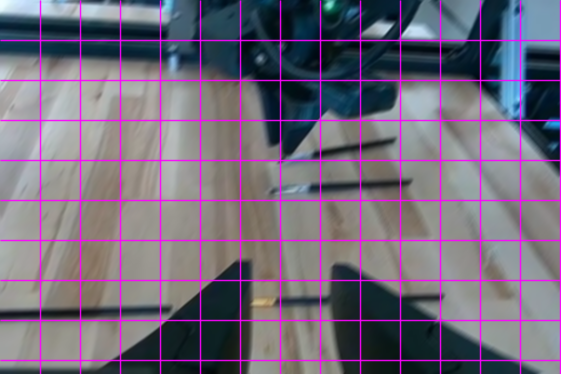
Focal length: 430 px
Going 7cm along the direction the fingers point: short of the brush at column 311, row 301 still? yes
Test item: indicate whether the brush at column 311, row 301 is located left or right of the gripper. right
